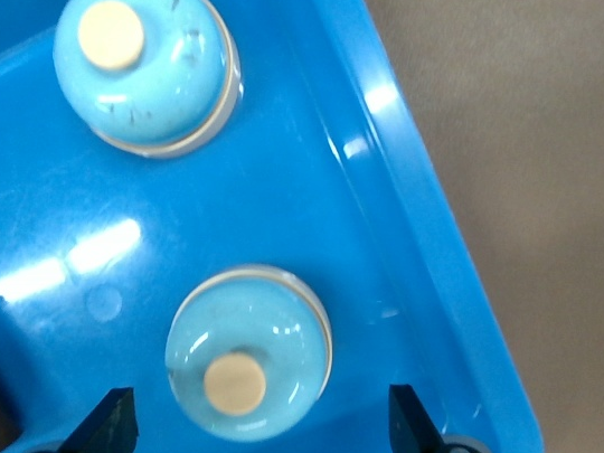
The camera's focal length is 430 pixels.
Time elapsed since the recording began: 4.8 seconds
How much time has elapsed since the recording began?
4.8 seconds
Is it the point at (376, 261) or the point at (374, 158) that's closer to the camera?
The point at (374, 158)
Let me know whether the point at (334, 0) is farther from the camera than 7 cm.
Yes
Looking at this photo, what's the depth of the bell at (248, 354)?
13.8 cm
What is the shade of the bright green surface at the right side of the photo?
The surface at the right side is not green; it is brown.
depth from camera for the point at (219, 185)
17.5 cm
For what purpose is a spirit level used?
A spirit level is used to check whether a surface is horizontal or vertical.
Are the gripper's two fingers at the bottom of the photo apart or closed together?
Apart
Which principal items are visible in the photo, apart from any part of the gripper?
Two light blue domed objects with pale knobs, and a blue tray
